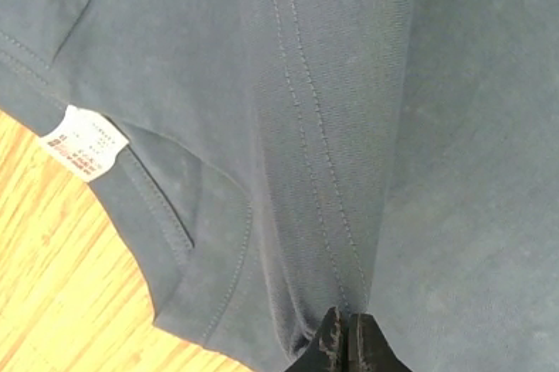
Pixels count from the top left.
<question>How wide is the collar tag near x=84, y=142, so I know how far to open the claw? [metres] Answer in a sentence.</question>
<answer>In reality, the collar tag near x=84, y=142 is 0.028 m wide.</answer>
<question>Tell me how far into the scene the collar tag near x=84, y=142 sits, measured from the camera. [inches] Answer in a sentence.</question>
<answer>The z-distance from the camera to the collar tag near x=84, y=142 is 9.1 in.</answer>
